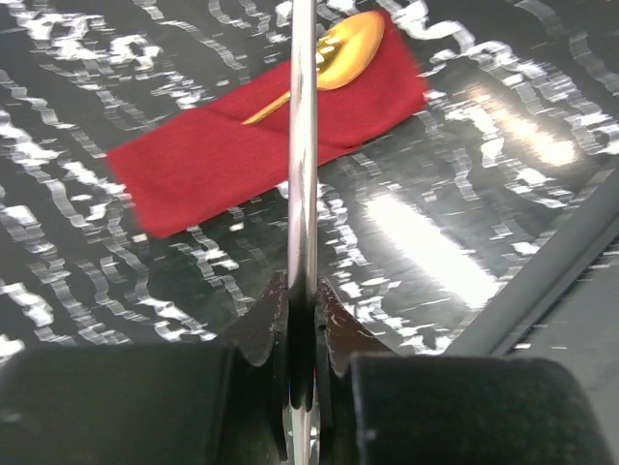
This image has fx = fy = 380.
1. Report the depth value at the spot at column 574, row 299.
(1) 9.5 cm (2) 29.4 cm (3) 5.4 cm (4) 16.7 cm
(2)
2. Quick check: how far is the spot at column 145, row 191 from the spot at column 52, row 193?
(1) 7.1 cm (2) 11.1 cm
(2)
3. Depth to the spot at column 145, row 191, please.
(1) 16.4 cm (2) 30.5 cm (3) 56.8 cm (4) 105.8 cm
(2)
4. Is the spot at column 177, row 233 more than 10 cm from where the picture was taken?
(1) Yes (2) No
(1)
